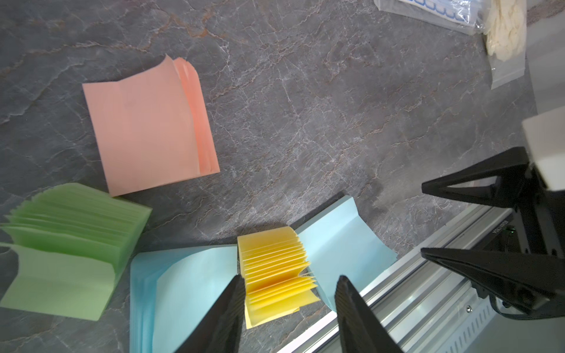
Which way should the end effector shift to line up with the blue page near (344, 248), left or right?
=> right
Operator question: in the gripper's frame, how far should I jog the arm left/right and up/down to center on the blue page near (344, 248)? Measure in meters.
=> 0.058 right; 0.064 down
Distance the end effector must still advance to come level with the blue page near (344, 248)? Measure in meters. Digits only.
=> 0.085
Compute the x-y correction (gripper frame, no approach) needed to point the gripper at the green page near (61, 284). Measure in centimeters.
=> 14.3 left; 2.6 down
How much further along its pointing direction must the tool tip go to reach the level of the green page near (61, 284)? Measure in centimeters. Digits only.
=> 2.0
